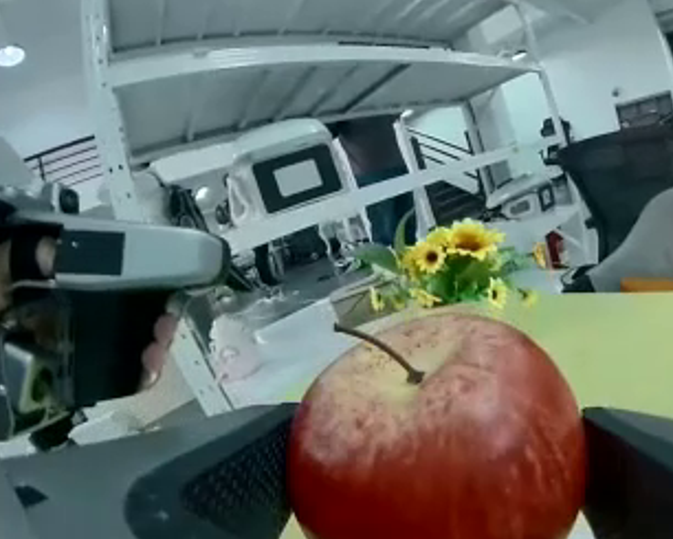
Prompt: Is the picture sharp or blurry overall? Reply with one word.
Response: Blurry

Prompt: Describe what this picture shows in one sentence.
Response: A red apple is held between dark gripper fingers in front of a yellow-green surface, with yellow flowers and a pale shelving rack behind it.

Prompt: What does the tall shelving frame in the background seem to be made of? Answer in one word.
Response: Metal

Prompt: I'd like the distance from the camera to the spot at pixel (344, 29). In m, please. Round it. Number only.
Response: 1.48

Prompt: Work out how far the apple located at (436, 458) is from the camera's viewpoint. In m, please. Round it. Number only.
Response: 0.06

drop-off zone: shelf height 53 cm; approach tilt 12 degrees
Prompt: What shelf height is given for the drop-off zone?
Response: The shelf height given for the drop-off zone is 53 cm.

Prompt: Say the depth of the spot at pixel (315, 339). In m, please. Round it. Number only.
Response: 1.05

